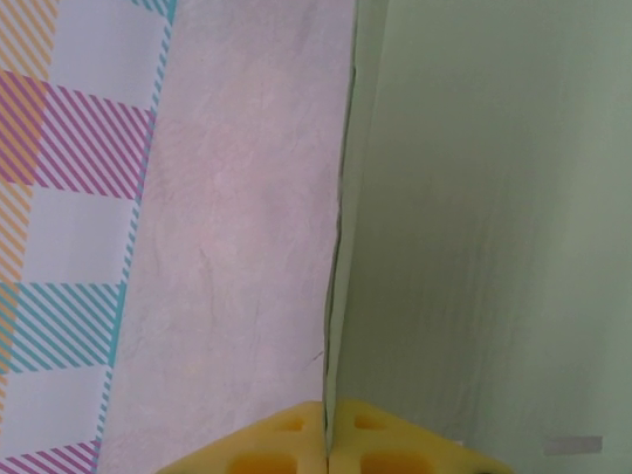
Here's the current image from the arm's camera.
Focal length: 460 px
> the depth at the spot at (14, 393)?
42.4 centimetres
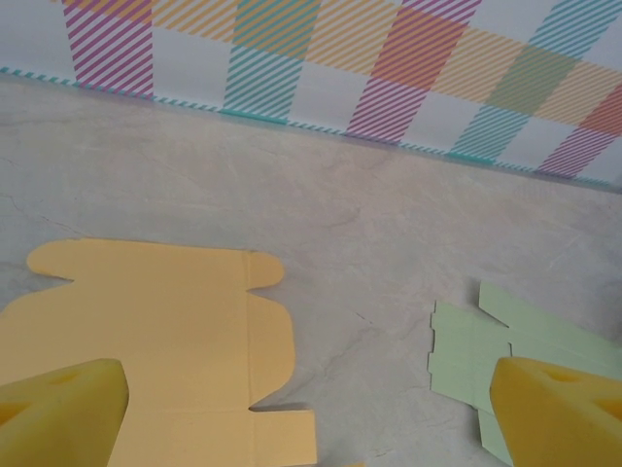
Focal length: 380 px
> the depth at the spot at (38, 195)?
34.1 centimetres
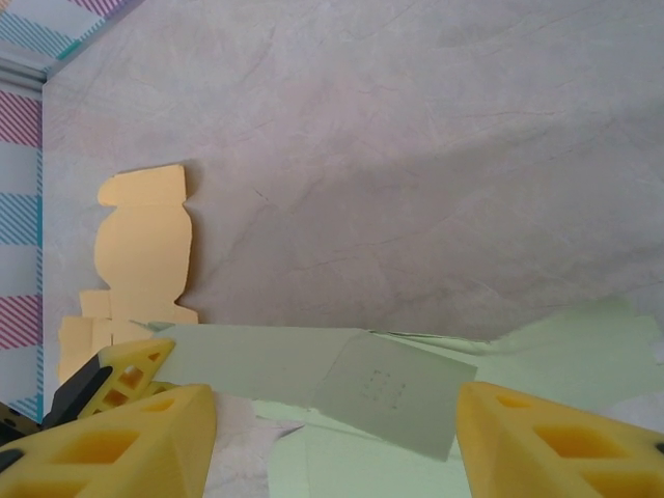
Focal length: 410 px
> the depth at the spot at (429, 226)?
25.4 centimetres
